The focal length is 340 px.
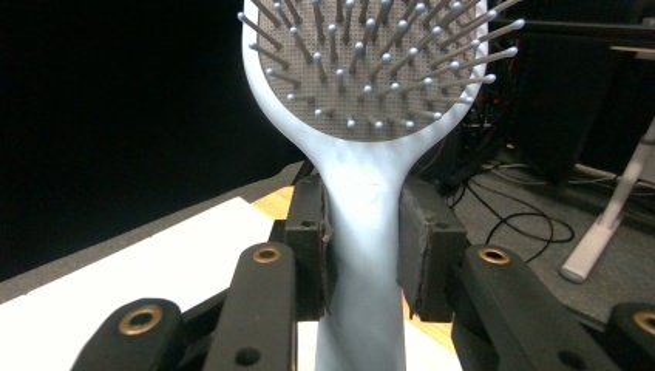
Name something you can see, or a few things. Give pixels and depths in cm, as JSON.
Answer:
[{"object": "hairbrush", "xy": [363, 224], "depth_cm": 9.0}]

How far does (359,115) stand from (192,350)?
62 mm

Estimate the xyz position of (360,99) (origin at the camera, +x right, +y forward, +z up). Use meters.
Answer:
(0.008, 0.083, 0.021)

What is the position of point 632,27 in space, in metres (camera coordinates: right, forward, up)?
(0.589, 0.645, 0.304)

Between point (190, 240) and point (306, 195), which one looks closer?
point (306, 195)

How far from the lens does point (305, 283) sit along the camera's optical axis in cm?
7.6

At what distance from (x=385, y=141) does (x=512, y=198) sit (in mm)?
1709

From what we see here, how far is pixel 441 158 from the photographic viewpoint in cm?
149.6

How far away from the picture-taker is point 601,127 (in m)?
1.365

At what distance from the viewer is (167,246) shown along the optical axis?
1.297 feet

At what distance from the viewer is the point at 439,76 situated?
0.084 metres

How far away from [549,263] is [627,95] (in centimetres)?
70.4

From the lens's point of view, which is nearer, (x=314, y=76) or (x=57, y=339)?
(x=314, y=76)

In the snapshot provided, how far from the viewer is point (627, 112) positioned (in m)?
1.277

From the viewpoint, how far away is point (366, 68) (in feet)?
0.269

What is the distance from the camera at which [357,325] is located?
94mm

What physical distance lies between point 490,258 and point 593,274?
145.3 centimetres
